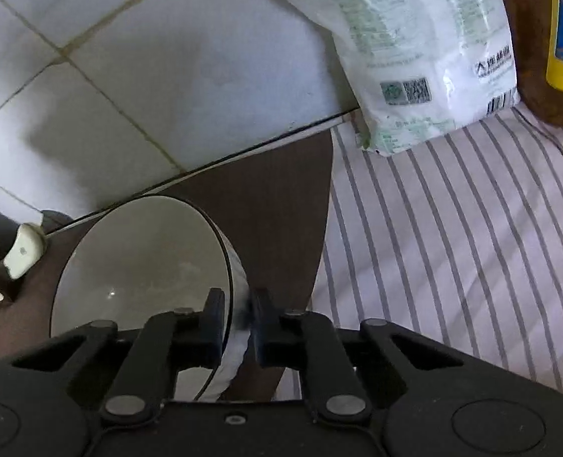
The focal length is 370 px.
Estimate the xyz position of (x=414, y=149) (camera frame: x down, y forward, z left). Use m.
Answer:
(-0.044, 0.203, -0.078)

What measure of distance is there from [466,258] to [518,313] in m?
0.037

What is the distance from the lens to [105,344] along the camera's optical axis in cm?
7.7

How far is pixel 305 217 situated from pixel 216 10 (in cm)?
12.5

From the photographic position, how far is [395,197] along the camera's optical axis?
0.635 ft

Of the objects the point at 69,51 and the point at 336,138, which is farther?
the point at 336,138

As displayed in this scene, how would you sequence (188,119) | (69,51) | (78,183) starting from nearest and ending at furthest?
1. (69,51)
2. (188,119)
3. (78,183)

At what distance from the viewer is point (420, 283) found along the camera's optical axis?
6.51 inches

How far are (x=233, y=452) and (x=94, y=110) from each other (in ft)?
0.740

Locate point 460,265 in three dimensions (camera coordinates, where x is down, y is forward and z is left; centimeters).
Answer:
(1.7, 16.2, -8.4)

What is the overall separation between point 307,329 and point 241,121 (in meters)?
0.173

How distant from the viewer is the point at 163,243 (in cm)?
17.1

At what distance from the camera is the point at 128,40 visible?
0.580 ft

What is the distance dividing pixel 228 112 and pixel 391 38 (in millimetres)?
114

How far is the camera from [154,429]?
2.01 inches

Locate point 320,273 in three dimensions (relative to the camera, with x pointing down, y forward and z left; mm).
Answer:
(23, 190, -20)

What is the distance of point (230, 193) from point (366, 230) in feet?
0.318

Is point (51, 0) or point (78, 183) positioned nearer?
point (51, 0)

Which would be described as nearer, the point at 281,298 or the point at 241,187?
the point at 281,298

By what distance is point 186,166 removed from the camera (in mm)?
259

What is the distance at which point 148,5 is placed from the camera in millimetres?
163

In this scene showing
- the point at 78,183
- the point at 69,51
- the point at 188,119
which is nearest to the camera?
the point at 69,51

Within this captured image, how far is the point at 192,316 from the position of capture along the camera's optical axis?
0.096 metres
